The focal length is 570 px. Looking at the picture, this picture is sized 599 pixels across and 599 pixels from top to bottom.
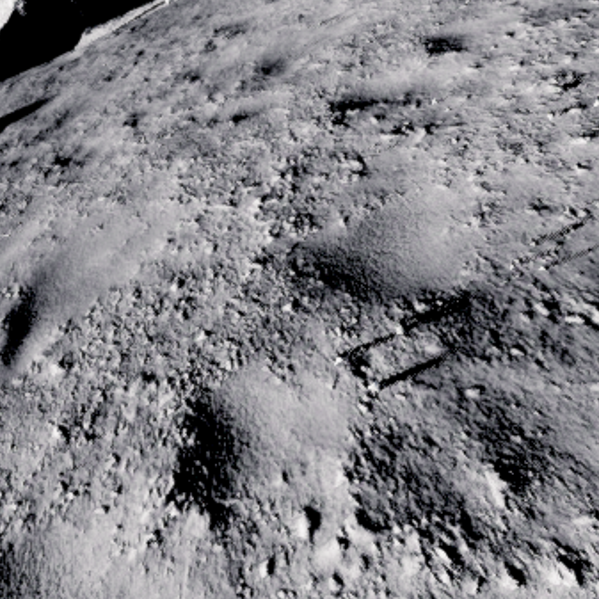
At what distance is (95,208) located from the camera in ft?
17.2

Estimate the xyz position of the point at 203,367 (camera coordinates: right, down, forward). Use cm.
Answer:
(-50, 33, 295)

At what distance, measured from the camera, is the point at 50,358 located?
360 centimetres

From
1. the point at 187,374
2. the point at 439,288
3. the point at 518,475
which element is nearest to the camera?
the point at 518,475

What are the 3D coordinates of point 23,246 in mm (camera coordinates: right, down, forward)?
(-2582, -522, 5248)

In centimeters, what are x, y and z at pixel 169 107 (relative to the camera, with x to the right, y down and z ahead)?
(-163, -242, 689)

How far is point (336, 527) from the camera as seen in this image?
6.74 ft

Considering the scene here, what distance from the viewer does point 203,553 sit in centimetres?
218

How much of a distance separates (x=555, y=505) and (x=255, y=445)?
116cm

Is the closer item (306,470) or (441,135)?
(306,470)

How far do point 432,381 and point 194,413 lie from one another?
1121 mm

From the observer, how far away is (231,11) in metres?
10.3

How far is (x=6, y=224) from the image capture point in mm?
5926

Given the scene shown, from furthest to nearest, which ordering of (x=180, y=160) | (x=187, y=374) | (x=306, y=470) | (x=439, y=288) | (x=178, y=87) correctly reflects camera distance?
(x=178, y=87), (x=180, y=160), (x=187, y=374), (x=439, y=288), (x=306, y=470)

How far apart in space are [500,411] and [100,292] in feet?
9.39

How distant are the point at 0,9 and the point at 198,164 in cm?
2707

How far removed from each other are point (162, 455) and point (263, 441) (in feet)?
1.65

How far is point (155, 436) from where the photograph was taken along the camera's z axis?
8.92 feet

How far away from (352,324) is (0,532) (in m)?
1.87

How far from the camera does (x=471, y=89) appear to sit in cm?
402

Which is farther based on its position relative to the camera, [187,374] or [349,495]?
[187,374]

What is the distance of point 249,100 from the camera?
5.86 meters

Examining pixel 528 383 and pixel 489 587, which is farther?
pixel 528 383
